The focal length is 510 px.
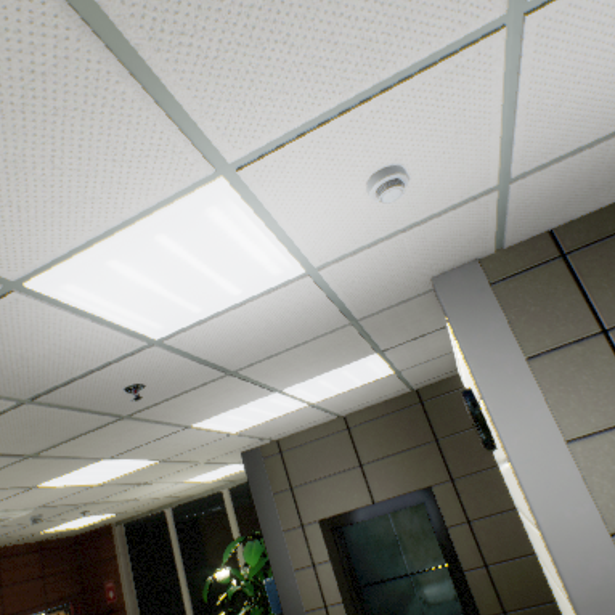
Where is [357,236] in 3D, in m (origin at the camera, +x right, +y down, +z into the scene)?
(0.23, -0.33, 2.57)

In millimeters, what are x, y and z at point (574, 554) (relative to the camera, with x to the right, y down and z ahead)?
(1374, 1291, 2667)

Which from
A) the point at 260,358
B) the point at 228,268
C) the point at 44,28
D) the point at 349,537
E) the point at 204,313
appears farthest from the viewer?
the point at 349,537

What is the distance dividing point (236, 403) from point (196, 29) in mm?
3710

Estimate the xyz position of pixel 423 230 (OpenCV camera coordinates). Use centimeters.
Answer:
(58, -38, 273)

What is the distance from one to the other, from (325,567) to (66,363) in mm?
4867

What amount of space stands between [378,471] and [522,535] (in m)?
1.74

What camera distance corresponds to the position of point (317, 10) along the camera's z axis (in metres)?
1.42

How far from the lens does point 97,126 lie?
1.49m

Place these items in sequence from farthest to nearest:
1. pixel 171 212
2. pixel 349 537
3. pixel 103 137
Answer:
pixel 349 537 → pixel 171 212 → pixel 103 137

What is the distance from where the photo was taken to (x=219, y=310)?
111 inches

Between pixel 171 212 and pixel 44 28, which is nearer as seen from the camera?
pixel 44 28

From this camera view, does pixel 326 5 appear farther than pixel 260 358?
No

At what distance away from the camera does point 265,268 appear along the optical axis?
256 cm

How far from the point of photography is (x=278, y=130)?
1756 mm

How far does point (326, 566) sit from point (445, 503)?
5.56 feet

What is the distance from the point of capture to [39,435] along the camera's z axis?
12.4ft

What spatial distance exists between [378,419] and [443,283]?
3.72 meters

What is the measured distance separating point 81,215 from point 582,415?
2.70 metres

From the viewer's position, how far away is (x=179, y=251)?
2.18m

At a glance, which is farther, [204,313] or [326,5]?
[204,313]

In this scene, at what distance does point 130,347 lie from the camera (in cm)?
288

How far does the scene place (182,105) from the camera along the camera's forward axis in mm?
1531
